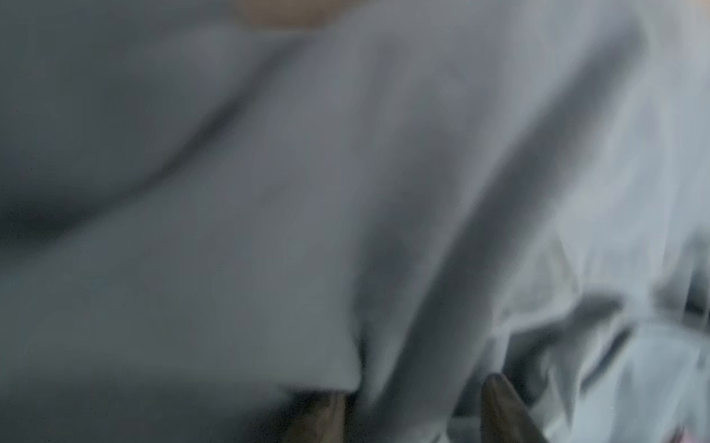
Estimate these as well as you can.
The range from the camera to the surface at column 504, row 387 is 8.5 centimetres.
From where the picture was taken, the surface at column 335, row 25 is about 7.1 centimetres away.
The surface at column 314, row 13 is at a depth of 7.0 centimetres.
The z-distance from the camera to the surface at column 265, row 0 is 6.7 centimetres.
